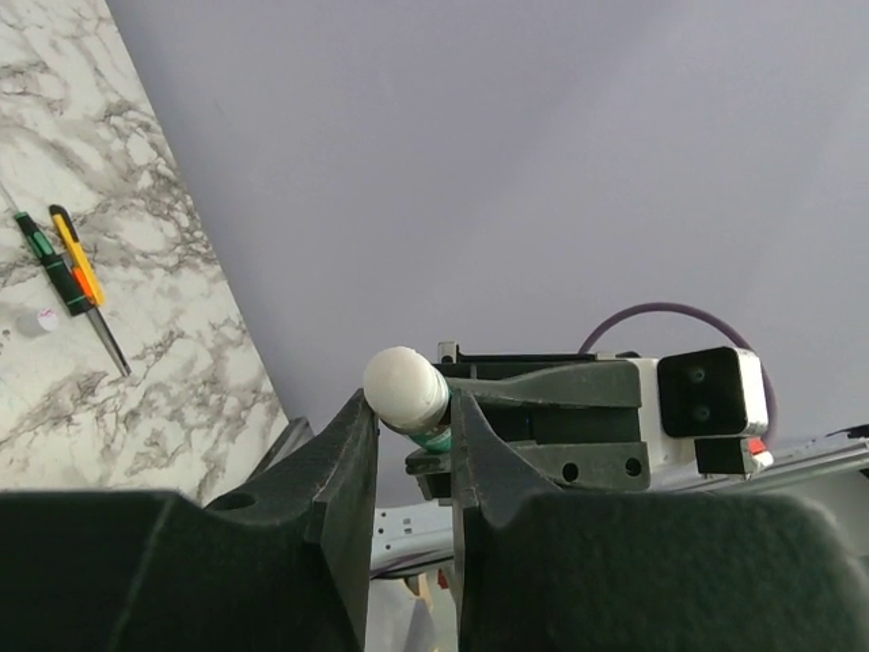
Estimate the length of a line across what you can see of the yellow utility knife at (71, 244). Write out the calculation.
Real size ≈ 10.2 cm
Edges: (54, 205), (98, 305)
Size in pixels = √((98 − 54)² + (305 − 205)²) = 109 px
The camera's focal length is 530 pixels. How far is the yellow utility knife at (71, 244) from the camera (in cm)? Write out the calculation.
Depth = focal length × real size ÷ size in pixels = 530 × 10.2 ÷ 109 = 49.6 cm
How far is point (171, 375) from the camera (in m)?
0.608
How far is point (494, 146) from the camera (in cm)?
74.0
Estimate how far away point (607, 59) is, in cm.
69.4
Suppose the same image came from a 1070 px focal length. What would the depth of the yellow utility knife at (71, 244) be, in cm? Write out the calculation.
Depth = focal length × real size ÷ size in pixels = 1070 × 10.2 ÷ 109 = 100.1 cm
